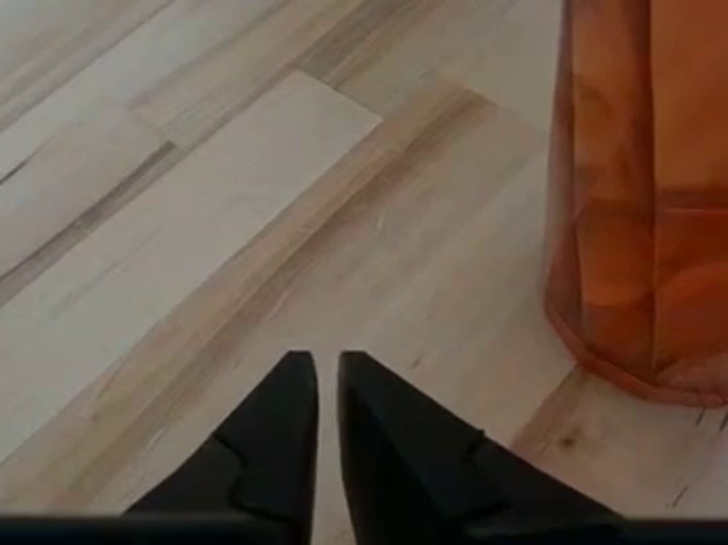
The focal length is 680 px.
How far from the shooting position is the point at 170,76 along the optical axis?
0.804 feet

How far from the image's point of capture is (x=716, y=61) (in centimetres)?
8.5

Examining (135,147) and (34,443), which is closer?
(34,443)

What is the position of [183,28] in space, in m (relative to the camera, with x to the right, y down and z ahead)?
(-0.071, -0.096, 0.258)

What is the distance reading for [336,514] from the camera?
0.162 meters

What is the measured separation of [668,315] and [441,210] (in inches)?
3.21

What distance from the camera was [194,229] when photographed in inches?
8.19

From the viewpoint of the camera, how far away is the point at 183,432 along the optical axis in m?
0.174

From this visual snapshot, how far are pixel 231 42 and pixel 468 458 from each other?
8.55 inches

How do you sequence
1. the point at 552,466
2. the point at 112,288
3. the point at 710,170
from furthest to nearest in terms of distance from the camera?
the point at 112,288 > the point at 552,466 > the point at 710,170

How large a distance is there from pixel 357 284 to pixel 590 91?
0.099 metres

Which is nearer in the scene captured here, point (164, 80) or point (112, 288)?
point (112, 288)

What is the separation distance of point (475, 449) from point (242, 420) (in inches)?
1.02

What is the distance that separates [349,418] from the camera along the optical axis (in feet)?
0.308

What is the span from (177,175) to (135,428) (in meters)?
0.087

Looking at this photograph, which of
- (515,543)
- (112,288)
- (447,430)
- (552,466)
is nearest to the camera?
(515,543)

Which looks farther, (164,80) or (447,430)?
(164,80)

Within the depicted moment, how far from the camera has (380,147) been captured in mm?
219

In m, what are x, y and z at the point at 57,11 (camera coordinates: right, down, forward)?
(-0.129, -0.111, 0.272)

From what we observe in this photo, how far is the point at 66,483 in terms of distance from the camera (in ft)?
0.554

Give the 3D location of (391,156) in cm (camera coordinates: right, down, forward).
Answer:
(0.8, -3.7, 21.6)

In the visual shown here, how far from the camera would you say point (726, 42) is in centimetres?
8.2

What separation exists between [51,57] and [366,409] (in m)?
0.236
